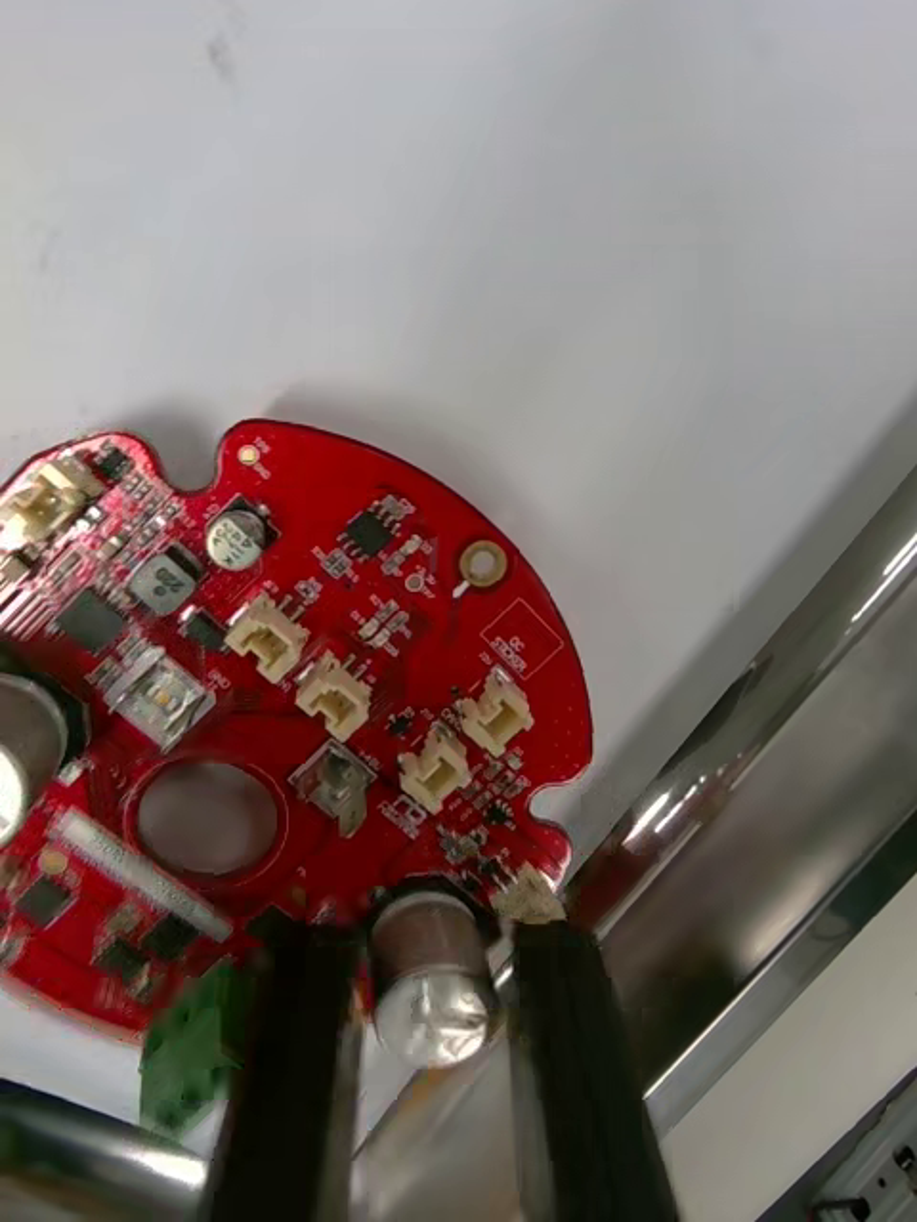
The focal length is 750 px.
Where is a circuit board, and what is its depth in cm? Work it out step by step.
Pixel: (386, 676)
Opposite edges: (86, 727), (589, 727)
Size in pixels = 589 - 86 = 503 px
Real size ≈ 6.7 cm
Depth = focal length · real size / size in pixels = 750 · 6.7 / 503 = 10.0 cm
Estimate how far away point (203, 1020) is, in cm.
10.0
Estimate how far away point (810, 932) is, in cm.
10.8
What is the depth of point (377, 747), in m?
0.102
